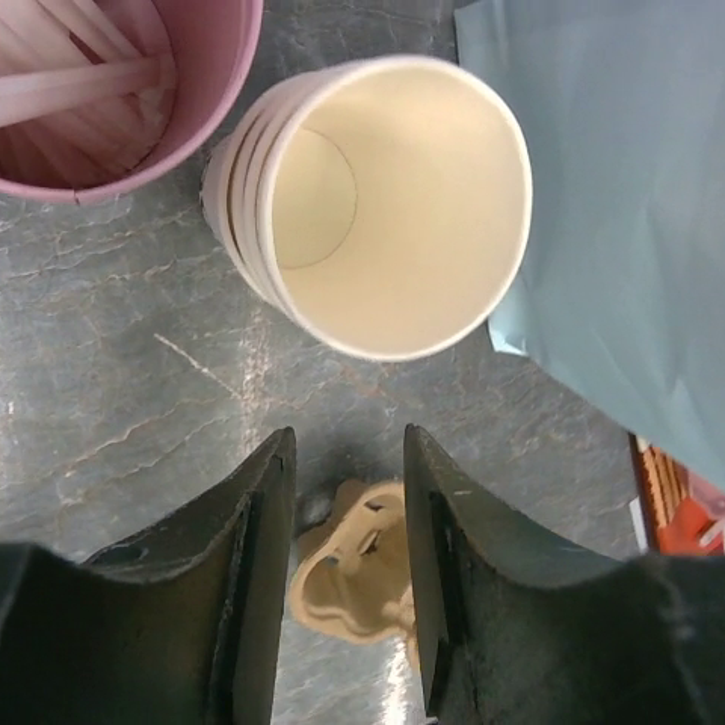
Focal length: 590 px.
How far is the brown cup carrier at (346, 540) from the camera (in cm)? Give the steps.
Real size ≈ 9.7 cm
Edge pixels: (342, 486), (354, 642)
Apparent size = √((354 − 342)² + (642 − 486)²) = 156 px
Depth = focal length × real size / apparent size = 590 × 9.7 / 156 = 36.7 cm
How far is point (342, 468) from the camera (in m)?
0.382
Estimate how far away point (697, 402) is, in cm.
20.0
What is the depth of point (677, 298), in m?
0.187
